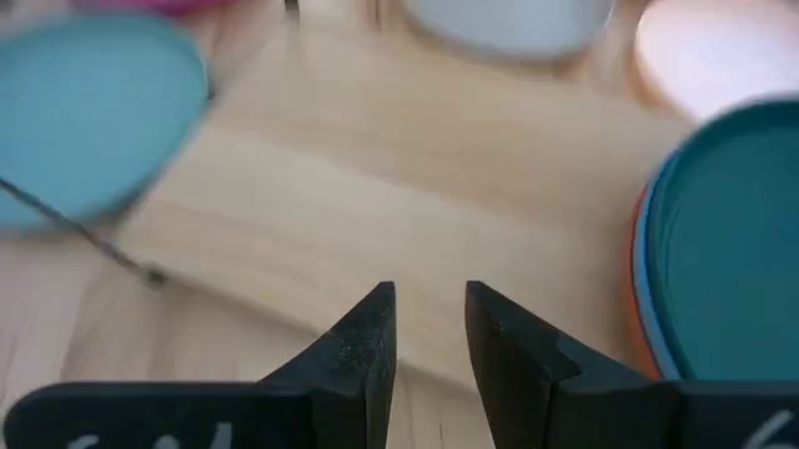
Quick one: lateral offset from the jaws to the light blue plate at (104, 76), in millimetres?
left by 224

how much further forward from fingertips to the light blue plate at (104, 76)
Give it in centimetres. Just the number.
21.7

